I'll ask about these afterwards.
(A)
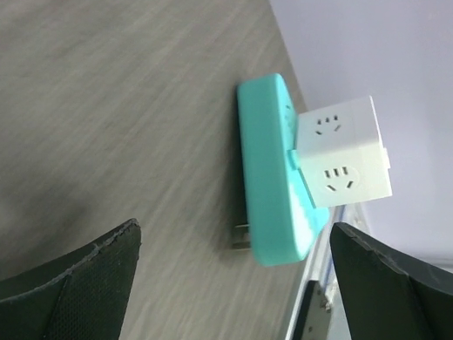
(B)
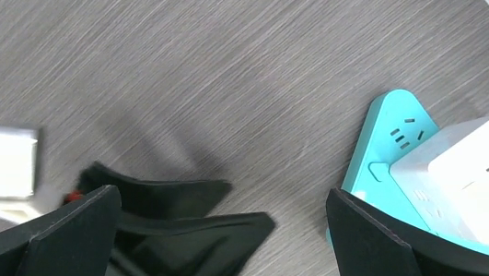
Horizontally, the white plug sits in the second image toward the left.
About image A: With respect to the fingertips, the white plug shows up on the right side of the frame.
